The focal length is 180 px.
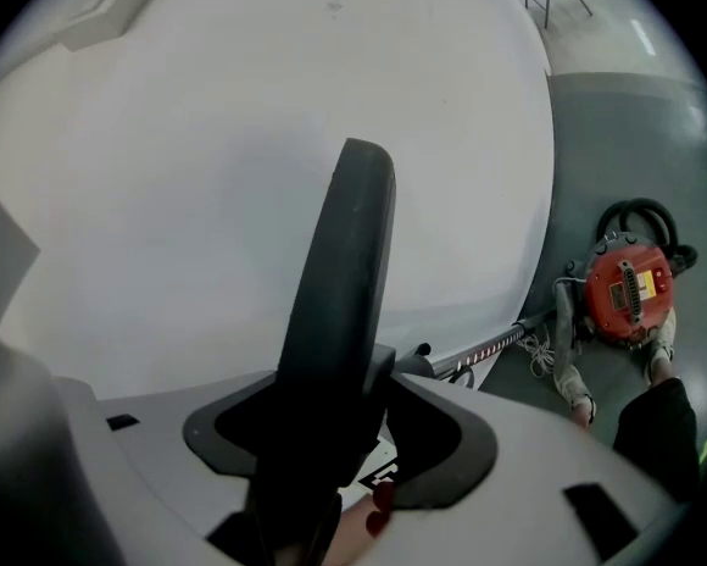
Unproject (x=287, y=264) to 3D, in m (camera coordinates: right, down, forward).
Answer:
(-0.069, -0.020, 0.183)

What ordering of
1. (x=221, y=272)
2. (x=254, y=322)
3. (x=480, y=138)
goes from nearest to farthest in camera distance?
(x=221, y=272)
(x=254, y=322)
(x=480, y=138)

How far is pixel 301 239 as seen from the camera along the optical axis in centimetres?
18.1

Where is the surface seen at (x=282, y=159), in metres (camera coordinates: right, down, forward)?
(-0.064, -0.114, 0.144)

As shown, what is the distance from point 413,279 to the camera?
27.3 centimetres

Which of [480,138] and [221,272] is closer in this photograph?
[221,272]

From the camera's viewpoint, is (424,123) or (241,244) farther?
(424,123)

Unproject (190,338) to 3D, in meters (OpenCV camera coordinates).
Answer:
(-0.180, 0.062, 0.157)

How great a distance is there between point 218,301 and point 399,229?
0.741ft

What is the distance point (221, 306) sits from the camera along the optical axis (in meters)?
0.164

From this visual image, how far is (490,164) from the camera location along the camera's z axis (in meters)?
0.275

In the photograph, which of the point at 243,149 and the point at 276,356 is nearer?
the point at 243,149

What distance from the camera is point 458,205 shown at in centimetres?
26.6

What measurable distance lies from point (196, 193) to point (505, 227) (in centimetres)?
55.9

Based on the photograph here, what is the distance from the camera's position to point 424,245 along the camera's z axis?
0.260 meters

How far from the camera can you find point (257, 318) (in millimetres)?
188

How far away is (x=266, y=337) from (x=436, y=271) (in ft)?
0.890

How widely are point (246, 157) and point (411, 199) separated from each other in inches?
7.53

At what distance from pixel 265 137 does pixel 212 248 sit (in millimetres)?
113

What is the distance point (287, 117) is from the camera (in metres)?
0.131

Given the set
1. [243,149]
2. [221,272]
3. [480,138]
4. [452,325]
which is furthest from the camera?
[452,325]

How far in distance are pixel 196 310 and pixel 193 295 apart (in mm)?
17

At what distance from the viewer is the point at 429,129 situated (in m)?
0.198
